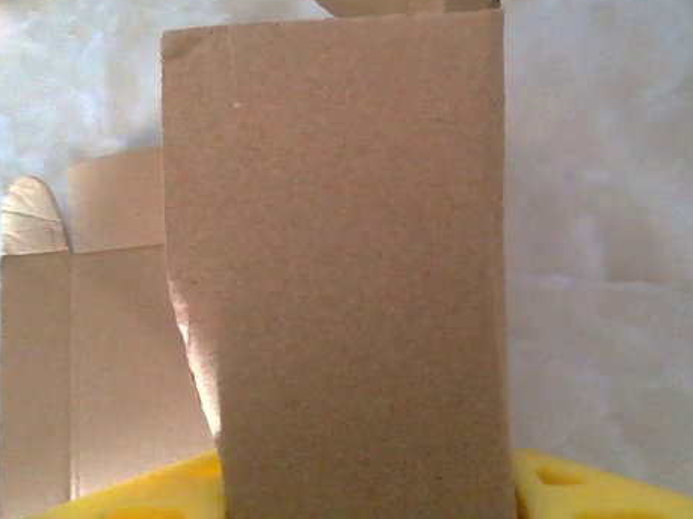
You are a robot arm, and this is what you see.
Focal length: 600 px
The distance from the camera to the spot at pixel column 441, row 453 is 0.071 metres.
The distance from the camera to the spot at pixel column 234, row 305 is 0.073 metres.
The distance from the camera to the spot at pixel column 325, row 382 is 0.072 metres.
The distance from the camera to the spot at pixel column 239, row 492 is 0.073 metres.
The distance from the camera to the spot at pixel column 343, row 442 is 0.072 metres.
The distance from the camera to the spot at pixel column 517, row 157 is 0.241 metres.
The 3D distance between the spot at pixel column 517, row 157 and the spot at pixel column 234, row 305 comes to 0.193 metres.
